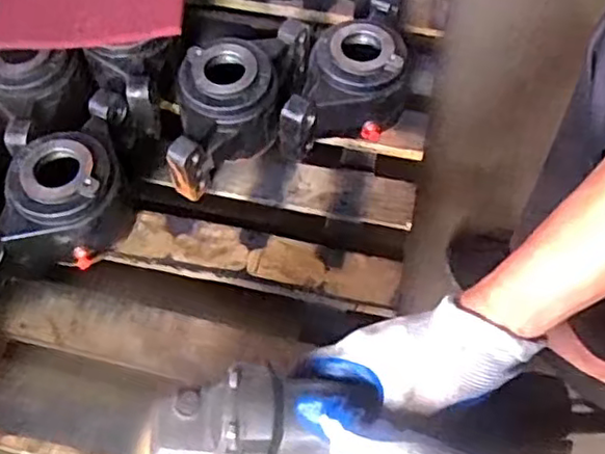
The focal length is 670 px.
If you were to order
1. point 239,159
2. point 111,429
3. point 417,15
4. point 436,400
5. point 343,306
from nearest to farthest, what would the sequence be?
point 436,400 < point 111,429 < point 343,306 < point 239,159 < point 417,15

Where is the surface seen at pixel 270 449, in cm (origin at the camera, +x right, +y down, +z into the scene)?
(-1.9, 13.6, 41.2)

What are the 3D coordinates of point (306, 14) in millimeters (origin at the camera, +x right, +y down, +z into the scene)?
(5, -288, 902)

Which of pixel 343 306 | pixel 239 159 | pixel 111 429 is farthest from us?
pixel 239 159

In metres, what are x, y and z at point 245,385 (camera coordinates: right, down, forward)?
(-0.036, 0.100, 0.424)

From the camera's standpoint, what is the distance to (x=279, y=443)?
418 millimetres

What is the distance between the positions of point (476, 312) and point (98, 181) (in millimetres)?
400

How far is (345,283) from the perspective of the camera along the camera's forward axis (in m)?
0.69

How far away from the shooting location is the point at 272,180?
768 mm

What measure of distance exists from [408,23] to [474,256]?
332 millimetres

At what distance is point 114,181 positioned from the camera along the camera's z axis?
0.66 meters

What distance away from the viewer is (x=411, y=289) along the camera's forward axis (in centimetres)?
80.2

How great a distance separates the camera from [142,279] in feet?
2.65

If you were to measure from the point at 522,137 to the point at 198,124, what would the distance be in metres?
0.44

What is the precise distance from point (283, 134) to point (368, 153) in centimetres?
11.6

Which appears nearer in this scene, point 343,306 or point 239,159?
point 343,306

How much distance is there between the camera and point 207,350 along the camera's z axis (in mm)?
645

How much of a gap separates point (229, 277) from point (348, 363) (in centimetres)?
29.1

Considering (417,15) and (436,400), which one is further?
(417,15)

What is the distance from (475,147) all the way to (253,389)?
0.60m

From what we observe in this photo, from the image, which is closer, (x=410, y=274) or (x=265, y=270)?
(x=265, y=270)

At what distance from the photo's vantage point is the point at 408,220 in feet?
2.45

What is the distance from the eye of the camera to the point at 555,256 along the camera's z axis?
1.255ft
